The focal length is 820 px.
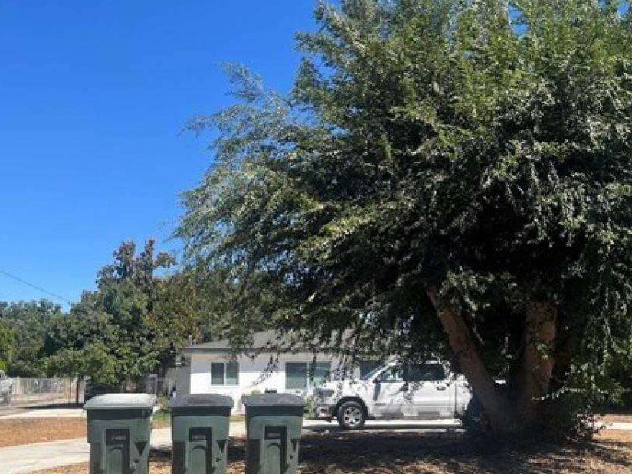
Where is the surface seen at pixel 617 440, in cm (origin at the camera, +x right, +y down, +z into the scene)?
(601, 406, 1574)

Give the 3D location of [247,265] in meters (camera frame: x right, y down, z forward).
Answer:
(-1.02, 0.43, 12.35)

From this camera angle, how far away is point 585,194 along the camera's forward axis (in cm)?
1011

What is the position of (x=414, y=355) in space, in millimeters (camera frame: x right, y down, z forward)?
(1679, 2019, 13731)

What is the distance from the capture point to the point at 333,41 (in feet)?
41.2

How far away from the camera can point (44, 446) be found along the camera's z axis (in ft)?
55.7

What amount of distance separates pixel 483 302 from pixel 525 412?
3.11 m

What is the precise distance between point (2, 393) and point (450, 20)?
32907 millimetres

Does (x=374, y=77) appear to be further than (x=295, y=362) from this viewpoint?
No

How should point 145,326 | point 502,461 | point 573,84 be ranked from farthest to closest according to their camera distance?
1. point 145,326
2. point 502,461
3. point 573,84

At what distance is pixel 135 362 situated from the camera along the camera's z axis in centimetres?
3914

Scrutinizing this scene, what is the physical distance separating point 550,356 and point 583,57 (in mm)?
4622

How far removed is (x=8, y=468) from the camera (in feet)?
43.8

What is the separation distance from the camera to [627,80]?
34.4 ft

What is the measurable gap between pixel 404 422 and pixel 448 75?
13.9 m

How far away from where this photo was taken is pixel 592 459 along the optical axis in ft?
40.7

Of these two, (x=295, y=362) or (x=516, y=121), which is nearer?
(x=516, y=121)

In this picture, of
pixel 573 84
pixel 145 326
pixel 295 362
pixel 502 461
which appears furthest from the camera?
pixel 145 326

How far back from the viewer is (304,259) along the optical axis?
10916 millimetres

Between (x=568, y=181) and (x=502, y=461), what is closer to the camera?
(x=568, y=181)

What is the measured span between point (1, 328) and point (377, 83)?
2576 inches

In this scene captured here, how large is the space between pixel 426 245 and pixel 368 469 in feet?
11.6

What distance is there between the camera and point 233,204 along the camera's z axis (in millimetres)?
11927
